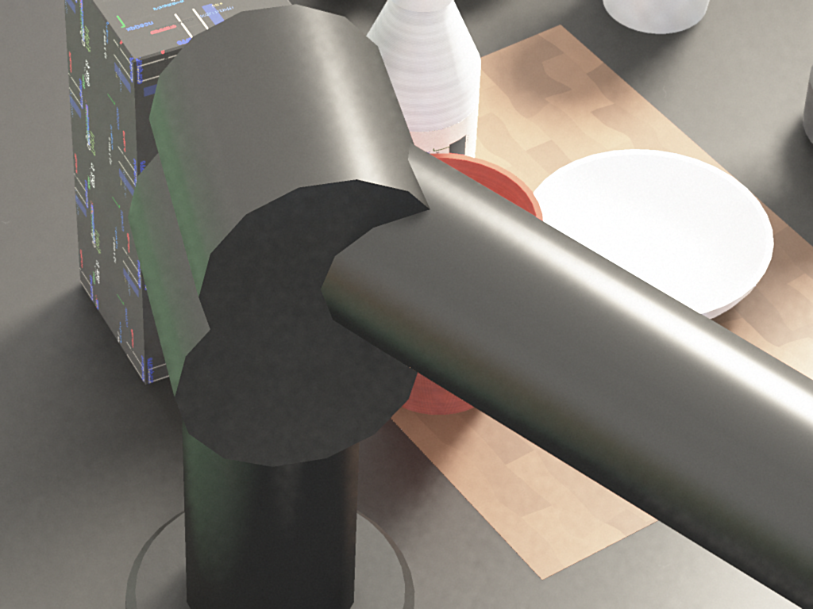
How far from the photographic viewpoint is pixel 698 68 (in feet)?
4.859

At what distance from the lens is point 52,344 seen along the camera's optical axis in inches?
52.15

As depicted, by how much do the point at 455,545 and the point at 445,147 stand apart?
17.5 cm

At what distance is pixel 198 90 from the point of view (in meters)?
1.025

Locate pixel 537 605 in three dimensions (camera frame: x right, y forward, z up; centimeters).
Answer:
(5.4, 122.4, -12.4)

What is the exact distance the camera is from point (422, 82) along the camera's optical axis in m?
1.266

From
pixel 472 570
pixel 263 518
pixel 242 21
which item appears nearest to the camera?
pixel 242 21

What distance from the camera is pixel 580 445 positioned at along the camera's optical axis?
97.7 cm

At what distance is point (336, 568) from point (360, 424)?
102 mm

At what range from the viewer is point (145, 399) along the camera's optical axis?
130.2 cm

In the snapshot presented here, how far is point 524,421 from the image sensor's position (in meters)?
0.987

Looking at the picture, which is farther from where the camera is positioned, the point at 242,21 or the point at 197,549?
the point at 197,549

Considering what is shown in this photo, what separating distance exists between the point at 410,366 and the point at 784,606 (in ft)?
0.946

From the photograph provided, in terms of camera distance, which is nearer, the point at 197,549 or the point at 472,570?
the point at 197,549

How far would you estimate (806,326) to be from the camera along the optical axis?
4.426 ft

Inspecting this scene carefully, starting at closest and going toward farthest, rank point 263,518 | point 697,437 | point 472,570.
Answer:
point 697,437 → point 263,518 → point 472,570

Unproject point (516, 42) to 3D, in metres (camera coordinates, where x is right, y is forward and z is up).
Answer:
(0.055, 1.491, 0.132)

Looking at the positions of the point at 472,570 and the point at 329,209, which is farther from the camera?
the point at 472,570

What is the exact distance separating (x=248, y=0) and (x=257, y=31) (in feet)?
0.603

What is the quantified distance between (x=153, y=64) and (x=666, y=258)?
0.298m

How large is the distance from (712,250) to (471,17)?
0.207 m

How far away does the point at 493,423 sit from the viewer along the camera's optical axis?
129.8 centimetres

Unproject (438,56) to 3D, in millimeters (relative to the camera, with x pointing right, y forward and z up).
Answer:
(14, 1264, 105)
